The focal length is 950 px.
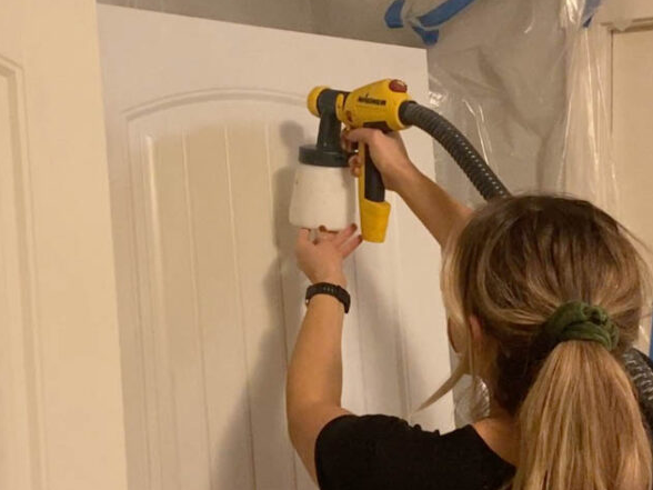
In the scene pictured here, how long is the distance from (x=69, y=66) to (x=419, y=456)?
488mm

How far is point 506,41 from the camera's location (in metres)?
1.68

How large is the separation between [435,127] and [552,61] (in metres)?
0.56

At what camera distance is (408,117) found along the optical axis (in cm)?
117

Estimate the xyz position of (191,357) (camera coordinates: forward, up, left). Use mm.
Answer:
(1167, -139, 168)

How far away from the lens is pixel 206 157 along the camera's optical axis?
119cm

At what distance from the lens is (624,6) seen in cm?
162

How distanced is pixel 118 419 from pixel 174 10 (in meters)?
0.89

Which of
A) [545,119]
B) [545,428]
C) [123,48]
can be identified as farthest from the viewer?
[545,119]

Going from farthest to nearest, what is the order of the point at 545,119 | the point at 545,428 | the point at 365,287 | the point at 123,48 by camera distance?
the point at 545,119, the point at 365,287, the point at 123,48, the point at 545,428

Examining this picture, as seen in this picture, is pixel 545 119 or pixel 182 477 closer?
pixel 182 477

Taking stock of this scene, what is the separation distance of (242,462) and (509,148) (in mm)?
802

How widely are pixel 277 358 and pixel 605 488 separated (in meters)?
0.53

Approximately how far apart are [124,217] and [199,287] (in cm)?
14

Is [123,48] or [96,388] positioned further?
[123,48]

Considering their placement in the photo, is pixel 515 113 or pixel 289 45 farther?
pixel 515 113

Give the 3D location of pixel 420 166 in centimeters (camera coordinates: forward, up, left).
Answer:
(146, 12, -14)

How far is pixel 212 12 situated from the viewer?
1659mm

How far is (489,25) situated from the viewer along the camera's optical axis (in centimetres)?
170

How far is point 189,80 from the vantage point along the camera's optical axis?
46.2 inches

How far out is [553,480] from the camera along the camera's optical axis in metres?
0.82

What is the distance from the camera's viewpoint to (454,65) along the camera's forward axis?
5.72ft

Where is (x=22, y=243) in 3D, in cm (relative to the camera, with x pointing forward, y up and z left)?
(85, 0, 28)
